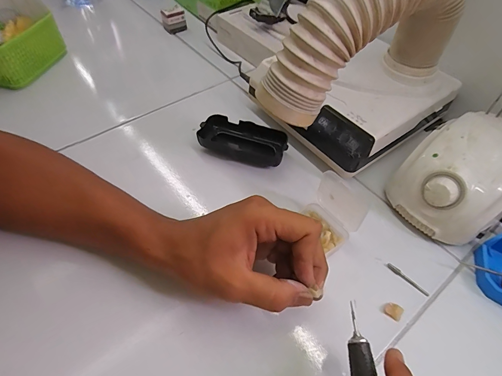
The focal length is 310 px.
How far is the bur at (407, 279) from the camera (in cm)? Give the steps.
Opposite edges: (386, 263), (429, 294)
Actual size ≈ 5.2 cm
Apparent size = √((429 - 386)² + (294 - 263)²) = 53 px
Distance = focal length × actual size / apparent size = 310 × 5.2 / 53 = 30.4 cm
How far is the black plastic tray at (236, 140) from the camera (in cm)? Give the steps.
Opposite edges: (200, 123), (286, 150)
Actual size ≈ 11.5 cm
Apparent size = √((286 - 200)² + (150 - 123)²) = 90 px
Distance = focal length × actual size / apparent size = 310 × 11.5 / 90 = 39.6 cm
